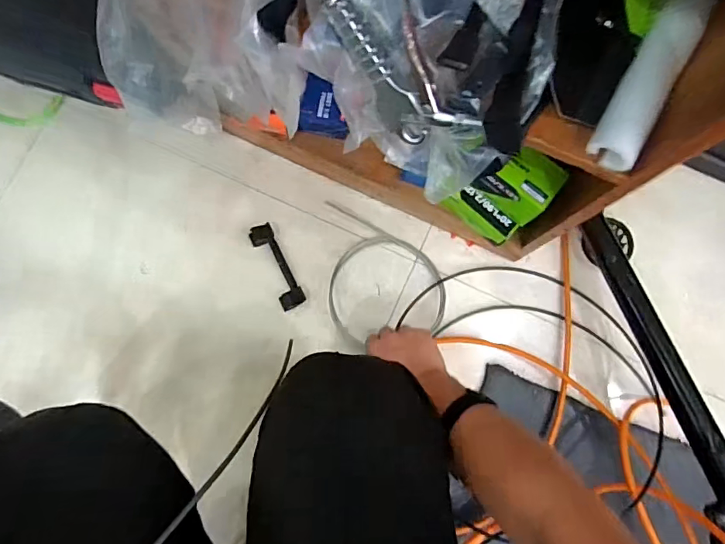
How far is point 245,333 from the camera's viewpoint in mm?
714

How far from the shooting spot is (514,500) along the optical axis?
13.67 inches

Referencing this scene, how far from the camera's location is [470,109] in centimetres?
36.1

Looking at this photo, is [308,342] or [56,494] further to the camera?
[308,342]

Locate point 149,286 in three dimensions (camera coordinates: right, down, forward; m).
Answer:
(-0.312, 0.021, 0.723)

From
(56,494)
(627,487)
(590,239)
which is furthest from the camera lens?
(590,239)

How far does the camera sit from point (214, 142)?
2.428 feet

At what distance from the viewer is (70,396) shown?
2.247 feet

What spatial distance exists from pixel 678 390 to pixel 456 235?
35.0cm

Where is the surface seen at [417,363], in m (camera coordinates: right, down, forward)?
(0.068, 0.112, 0.589)

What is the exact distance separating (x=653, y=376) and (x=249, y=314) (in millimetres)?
565

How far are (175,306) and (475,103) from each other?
0.538m

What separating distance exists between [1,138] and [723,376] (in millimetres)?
1146

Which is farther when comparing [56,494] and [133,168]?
[133,168]

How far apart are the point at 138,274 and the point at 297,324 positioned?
0.248 metres

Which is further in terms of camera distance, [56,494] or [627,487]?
[627,487]

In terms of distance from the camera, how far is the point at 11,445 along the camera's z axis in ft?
1.160

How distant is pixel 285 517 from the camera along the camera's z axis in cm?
41.9

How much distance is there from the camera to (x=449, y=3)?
34.2 cm

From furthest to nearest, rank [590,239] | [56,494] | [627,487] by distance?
1. [590,239]
2. [627,487]
3. [56,494]

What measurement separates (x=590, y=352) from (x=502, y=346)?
0.135 metres

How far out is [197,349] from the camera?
0.710 meters

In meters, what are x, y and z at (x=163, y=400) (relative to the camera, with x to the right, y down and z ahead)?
(-0.279, 0.181, 0.693)
